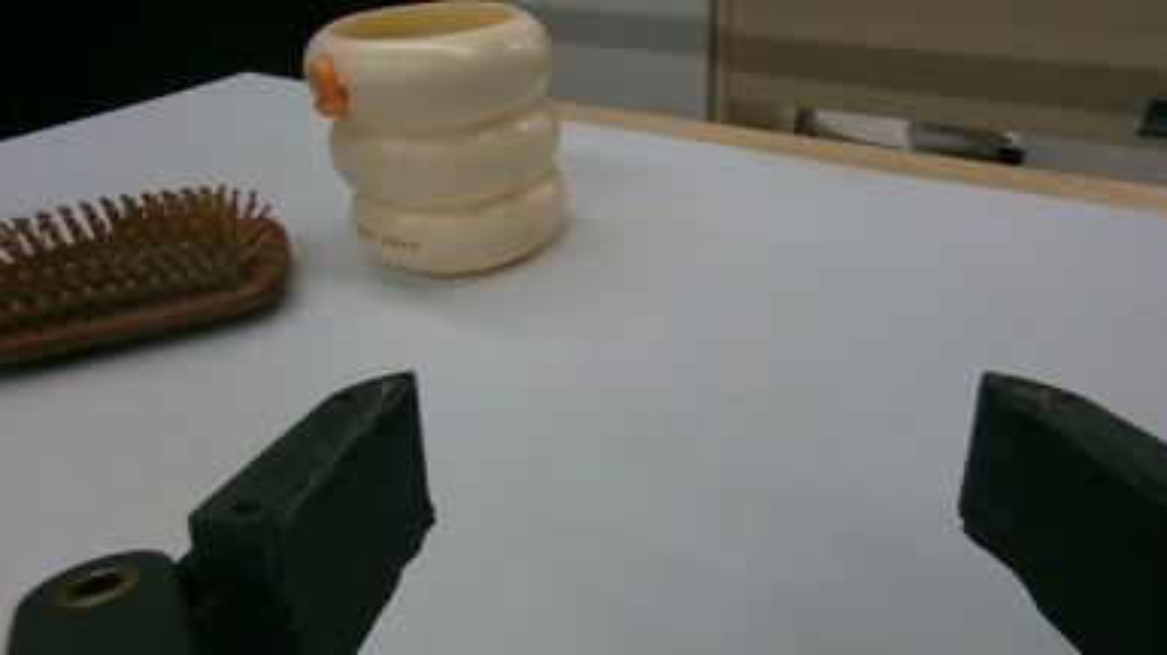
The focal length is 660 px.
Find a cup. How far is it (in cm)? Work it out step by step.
Position in the image: (444, 137)
Edges: (330, 149), (560, 129)
Size in the image = √((560 - 330)² + (149 - 129)²) = 231 px
Physical size ≈ 9.6 cm
Depth = focal length × physical size / size in the image = 660 × 9.6 / 231 = 27.4 cm
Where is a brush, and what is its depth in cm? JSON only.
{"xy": [131, 280], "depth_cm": 26.5}
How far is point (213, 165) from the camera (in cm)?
43.0
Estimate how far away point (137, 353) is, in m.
0.262
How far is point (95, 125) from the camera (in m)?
0.509
